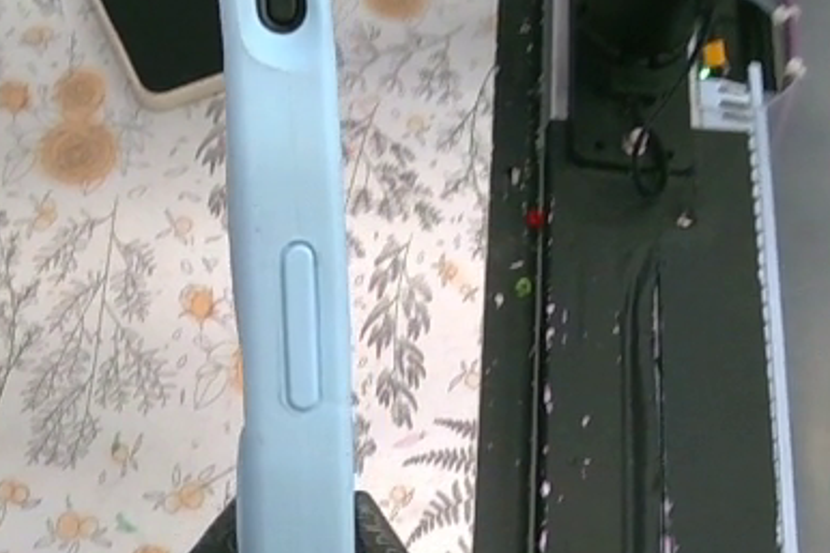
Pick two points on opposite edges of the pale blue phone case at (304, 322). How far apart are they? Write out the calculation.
True size ≈ 1.2 cm
Opposite edges: (240, 325), (350, 321)
Size in pixels = sqrt((350 - 240)^2 + (325 - 321)^2) = 110 px
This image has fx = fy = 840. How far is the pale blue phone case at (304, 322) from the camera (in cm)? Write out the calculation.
Distance from the camera = focal length * true size / size in pixels = 840 * 1.2 / 110 = 9.2 cm
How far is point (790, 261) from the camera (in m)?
0.466
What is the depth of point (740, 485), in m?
0.422
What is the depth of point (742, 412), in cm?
43.4
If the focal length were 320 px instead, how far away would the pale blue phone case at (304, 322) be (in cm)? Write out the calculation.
Distance from the camera = focal length * true size / size in pixels = 320 * 1.2 / 110 = 3.5 cm
